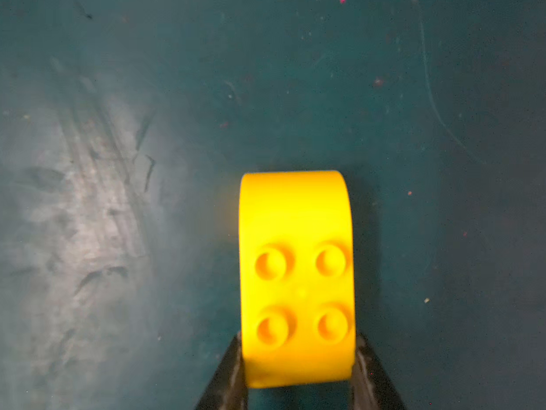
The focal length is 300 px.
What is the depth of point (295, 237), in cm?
8.5
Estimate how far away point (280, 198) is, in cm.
8.8
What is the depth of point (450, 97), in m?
0.114
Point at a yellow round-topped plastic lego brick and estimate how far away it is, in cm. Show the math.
Position in the image: (297, 262)
Endpoints: (240, 280), (353, 277)
Size in the image = √((353 − 240)² + (280 − 277)²) = 113 px
Actual size ≈ 3.2 cm
Depth = focal length × actual size ÷ size in the image = 300 × 3.2 ÷ 113 = 8.5 cm
